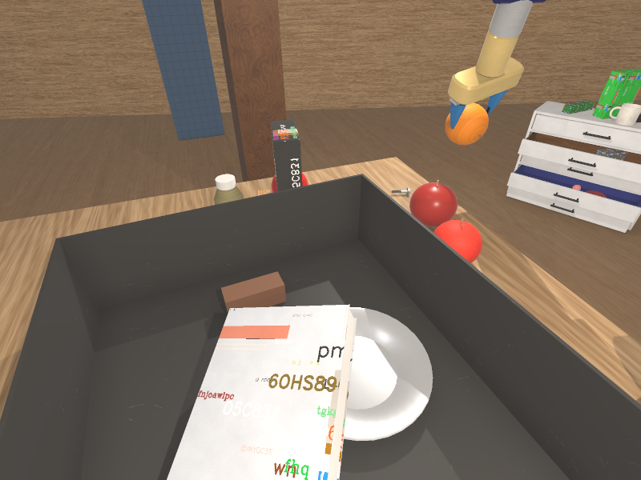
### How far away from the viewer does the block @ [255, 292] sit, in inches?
Approximately 17.8 in.

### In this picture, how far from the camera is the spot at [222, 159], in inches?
Around 106.3 in.

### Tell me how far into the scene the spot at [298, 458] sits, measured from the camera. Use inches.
That's 10.1 in.

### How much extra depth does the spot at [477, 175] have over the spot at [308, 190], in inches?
75.4 in behind.

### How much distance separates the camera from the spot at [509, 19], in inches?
Somewhere near 20.1 in.

